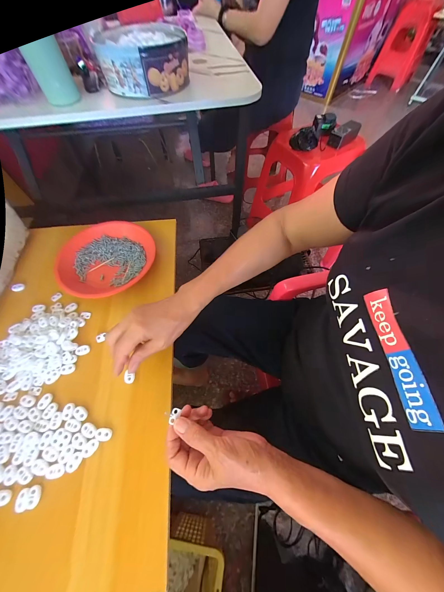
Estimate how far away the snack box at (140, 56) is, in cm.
49.4
